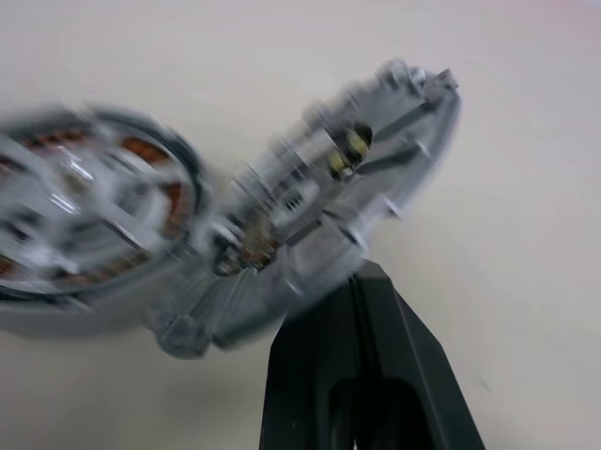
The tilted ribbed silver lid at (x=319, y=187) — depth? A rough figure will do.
5 inches
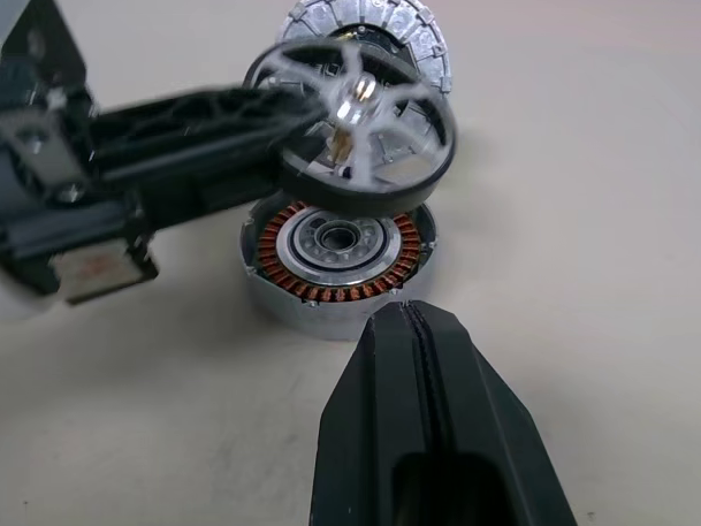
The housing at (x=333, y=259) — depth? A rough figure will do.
8 inches
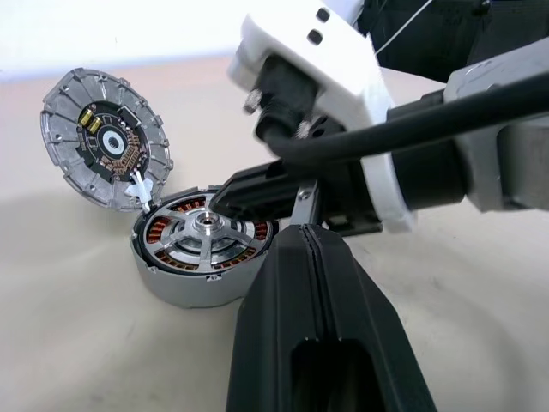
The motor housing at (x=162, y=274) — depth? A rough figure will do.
7 inches
